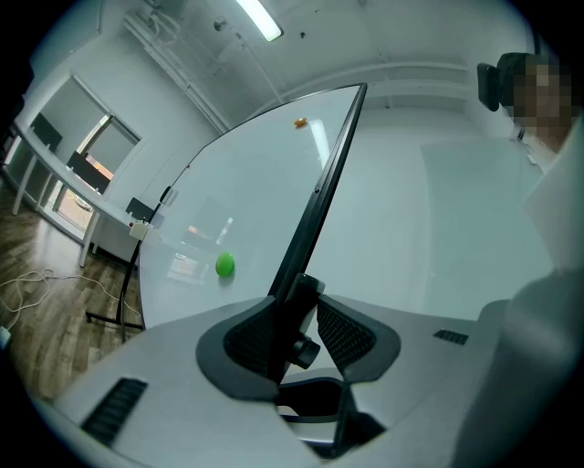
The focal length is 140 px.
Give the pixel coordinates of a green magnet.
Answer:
(225, 266)

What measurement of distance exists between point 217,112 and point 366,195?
2.674 metres

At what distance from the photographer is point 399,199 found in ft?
2.315

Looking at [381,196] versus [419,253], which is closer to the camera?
[419,253]

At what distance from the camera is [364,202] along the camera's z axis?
32.57 inches

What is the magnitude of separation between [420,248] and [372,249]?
248mm

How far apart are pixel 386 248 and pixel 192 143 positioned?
2.976 m

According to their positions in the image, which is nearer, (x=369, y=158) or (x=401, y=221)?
(x=401, y=221)

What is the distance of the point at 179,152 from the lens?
5.560ft

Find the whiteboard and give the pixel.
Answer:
(238, 211)

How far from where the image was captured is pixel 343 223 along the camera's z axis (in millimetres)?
838

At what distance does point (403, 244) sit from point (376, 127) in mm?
1335

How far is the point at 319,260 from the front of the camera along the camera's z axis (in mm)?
803

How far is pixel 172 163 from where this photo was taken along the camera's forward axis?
166.7 centimetres

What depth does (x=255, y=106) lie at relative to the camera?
1.869 metres

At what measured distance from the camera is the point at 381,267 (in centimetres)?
61.3

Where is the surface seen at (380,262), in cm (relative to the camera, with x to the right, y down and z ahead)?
(44.3, 16.0, 62.6)

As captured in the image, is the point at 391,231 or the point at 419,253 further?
the point at 391,231

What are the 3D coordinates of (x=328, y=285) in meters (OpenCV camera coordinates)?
(0.195, 0.296, 0.709)
